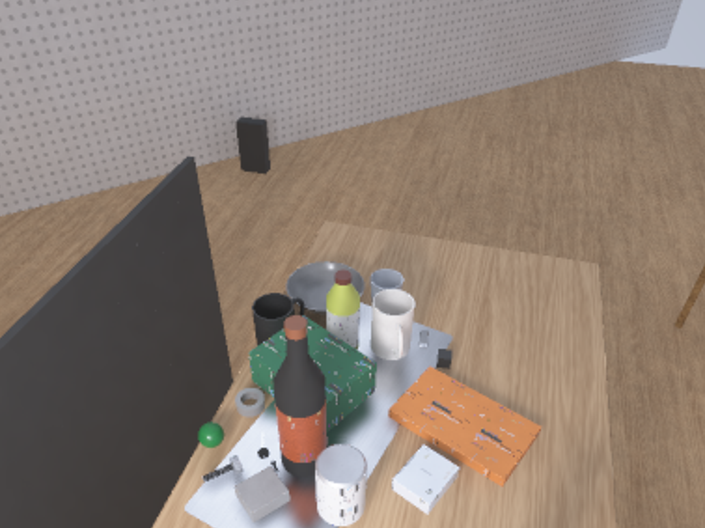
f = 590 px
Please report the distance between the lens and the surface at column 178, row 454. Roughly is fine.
About 1703 mm.
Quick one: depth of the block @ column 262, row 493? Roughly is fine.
Close to 870 mm.
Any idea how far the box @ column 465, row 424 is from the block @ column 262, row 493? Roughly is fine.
Looks like 357 mm.
